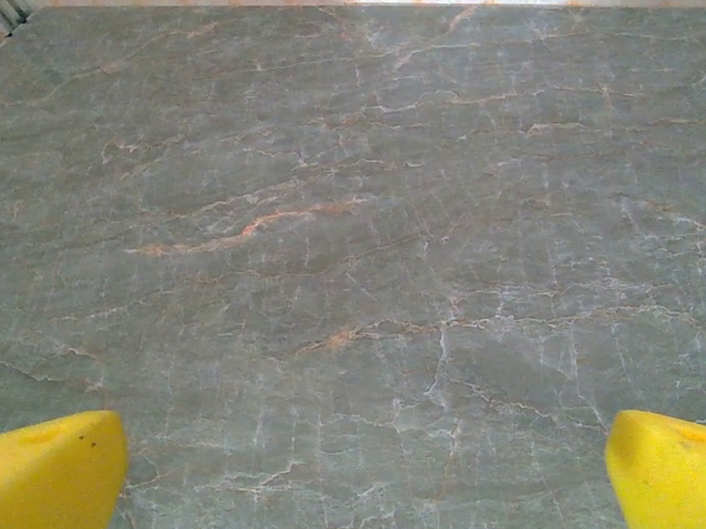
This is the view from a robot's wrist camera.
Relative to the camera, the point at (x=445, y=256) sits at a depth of 0.305 m.
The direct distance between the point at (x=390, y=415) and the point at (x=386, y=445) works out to 0.015 m.
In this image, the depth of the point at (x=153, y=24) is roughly 0.541 m.
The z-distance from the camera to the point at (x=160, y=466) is 0.272 m.
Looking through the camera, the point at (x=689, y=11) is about 0.376 m away.
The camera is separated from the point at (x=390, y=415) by 0.261 m.
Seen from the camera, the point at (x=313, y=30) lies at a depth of 0.469 m.
